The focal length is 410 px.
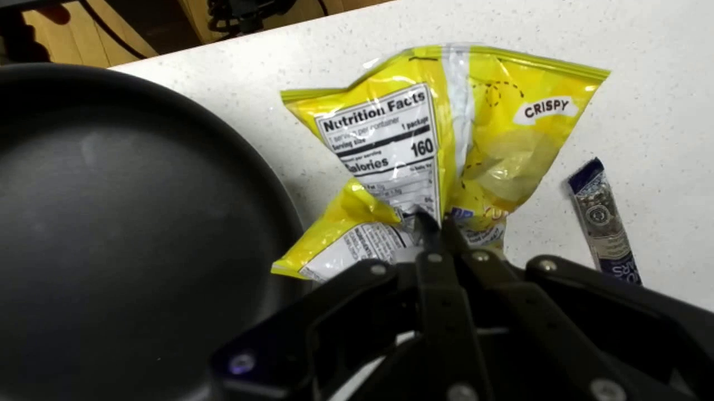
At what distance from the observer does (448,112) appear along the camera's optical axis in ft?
0.48

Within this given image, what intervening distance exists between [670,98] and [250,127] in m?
0.40

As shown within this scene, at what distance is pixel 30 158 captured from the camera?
0.906 feet

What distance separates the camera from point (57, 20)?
1.455ft

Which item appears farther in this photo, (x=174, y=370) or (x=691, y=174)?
(x=691, y=174)

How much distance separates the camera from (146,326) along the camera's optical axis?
0.991 feet

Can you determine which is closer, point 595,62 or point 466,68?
point 466,68

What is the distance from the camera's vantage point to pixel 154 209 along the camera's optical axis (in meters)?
0.30

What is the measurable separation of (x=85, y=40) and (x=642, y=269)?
4.017ft

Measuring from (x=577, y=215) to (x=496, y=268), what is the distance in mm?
317

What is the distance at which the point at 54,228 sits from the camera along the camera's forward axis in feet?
0.94

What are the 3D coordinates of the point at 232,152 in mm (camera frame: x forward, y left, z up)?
(276, 87, 30)

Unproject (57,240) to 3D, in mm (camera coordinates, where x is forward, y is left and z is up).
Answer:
(286, 213, -31)

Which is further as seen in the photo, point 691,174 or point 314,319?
point 691,174

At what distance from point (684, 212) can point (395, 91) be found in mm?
423

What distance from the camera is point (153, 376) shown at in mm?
305

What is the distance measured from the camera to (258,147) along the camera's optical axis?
31.6cm

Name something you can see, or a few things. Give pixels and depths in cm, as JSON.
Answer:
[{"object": "bag", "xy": [385, 128], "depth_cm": 14.9}, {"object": "pan", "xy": [129, 250], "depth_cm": 29.7}]
